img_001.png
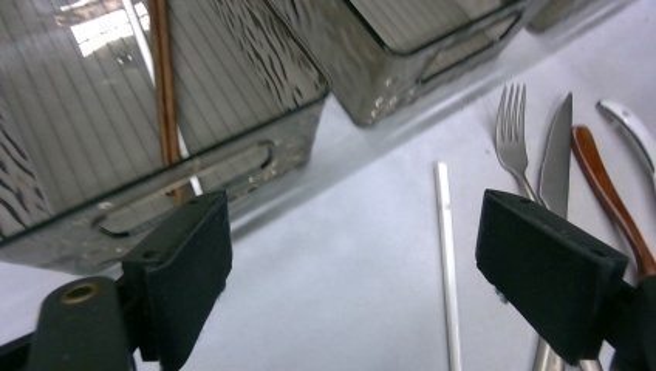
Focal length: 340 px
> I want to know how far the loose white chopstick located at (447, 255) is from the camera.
21.6 cm
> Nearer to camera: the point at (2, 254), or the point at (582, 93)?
the point at (2, 254)
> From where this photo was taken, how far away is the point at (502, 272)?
8.9 cm
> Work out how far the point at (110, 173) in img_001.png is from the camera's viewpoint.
20.3 cm
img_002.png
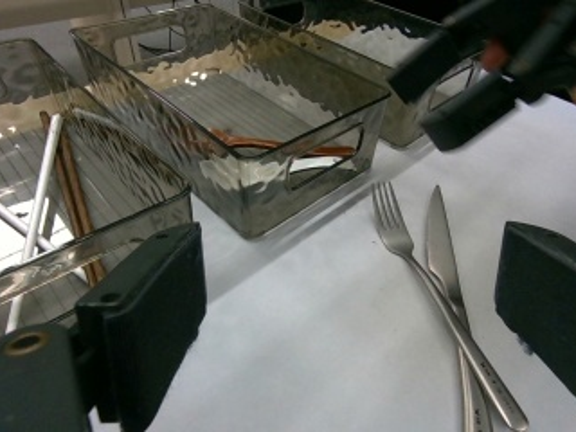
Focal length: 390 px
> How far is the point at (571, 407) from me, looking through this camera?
21.3 cm
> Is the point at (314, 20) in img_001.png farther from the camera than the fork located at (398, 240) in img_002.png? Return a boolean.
false
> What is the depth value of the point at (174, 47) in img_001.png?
23.8 cm
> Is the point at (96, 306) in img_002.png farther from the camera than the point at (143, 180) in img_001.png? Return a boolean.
false
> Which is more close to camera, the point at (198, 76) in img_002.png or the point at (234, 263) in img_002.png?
the point at (234, 263) in img_002.png
